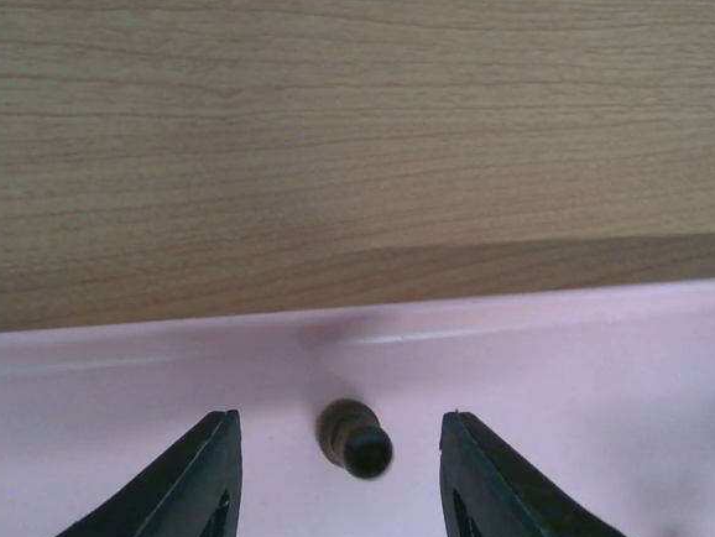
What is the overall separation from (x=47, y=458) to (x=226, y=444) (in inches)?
2.12

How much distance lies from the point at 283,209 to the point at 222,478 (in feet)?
0.230

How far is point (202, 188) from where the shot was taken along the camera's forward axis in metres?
0.125

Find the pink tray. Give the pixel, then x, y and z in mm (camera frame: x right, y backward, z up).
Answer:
[591,376], at (66, -139, -31)

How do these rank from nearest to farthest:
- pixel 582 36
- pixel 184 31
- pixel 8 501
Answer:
pixel 8 501 → pixel 184 31 → pixel 582 36

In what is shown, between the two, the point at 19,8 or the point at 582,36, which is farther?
the point at 582,36

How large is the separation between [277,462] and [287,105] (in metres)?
0.094

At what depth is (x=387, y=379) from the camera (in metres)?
0.126

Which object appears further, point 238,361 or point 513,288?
point 513,288

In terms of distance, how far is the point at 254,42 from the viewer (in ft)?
0.438

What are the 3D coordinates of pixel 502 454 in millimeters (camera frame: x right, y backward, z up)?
(22, -73, -28)

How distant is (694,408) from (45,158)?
19.2 cm

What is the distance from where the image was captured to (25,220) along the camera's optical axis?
115 millimetres

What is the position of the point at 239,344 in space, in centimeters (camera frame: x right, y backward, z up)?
(-2.9, -11.7, -1.9)

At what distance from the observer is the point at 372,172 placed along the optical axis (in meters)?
0.136

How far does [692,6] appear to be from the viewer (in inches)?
6.55

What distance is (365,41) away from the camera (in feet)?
0.461

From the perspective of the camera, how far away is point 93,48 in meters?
0.124
